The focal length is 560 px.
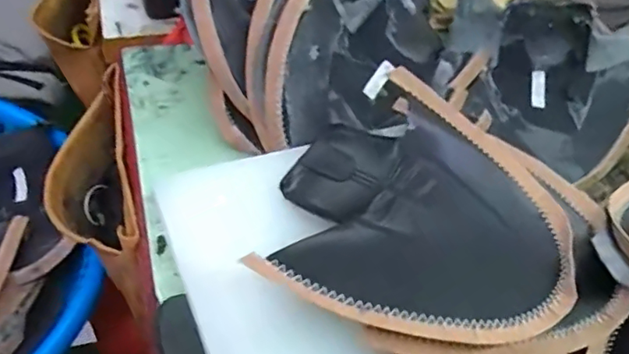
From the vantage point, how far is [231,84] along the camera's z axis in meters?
0.549

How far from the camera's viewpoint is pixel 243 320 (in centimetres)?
37.2

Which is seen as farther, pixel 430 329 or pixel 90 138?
pixel 90 138

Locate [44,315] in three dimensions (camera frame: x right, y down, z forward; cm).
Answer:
(-31.0, 15.9, 66.5)

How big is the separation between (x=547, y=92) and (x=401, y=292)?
32.8cm

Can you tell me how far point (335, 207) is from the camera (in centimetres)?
43.1

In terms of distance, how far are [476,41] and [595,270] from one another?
1.202 ft

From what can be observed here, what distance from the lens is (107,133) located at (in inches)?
26.27

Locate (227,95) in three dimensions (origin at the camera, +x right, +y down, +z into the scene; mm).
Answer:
(-83, -79, 552)

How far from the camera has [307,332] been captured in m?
0.355

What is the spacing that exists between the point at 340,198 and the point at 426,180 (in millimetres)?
69

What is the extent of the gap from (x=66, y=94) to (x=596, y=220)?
2.929ft

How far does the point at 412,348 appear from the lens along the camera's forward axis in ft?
1.198

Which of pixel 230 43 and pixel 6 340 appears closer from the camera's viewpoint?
pixel 230 43

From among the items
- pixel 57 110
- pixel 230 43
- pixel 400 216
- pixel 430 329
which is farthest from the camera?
pixel 57 110

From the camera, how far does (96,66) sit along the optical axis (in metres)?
0.798

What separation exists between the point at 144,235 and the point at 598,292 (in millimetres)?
369

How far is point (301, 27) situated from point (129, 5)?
32.6 centimetres

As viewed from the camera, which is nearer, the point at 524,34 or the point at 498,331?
the point at 498,331

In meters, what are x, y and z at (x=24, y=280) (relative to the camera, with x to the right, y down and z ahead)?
(-0.332, 0.119, 0.666)

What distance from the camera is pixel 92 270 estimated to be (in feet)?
2.107

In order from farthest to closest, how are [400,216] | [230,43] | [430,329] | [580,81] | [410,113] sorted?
[580,81] > [230,43] > [410,113] > [400,216] > [430,329]

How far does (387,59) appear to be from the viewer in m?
0.567
